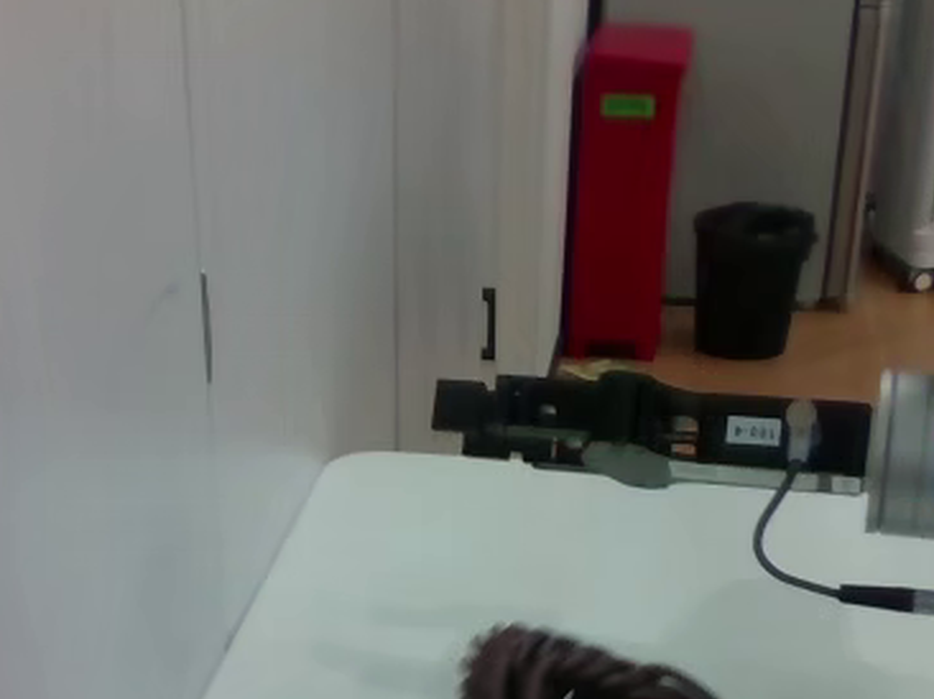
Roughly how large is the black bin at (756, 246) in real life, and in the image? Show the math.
Real size ~ 22.4 cm
Opposite edges: (755, 205), (755, 358)
Size in pixels = 358 - 205 = 153 px
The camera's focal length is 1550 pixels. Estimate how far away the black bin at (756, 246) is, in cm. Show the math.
Depth = focal length * real size / size in pixels = 1550 * 22.4 / 153 = 226.9 cm
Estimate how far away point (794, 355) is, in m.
2.27
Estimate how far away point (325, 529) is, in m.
0.74
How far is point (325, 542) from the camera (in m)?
0.73
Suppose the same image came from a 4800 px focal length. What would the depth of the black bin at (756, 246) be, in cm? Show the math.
Depth = focal length * real size / size in pixels = 4800 * 22.4 / 153 = 702.7 cm
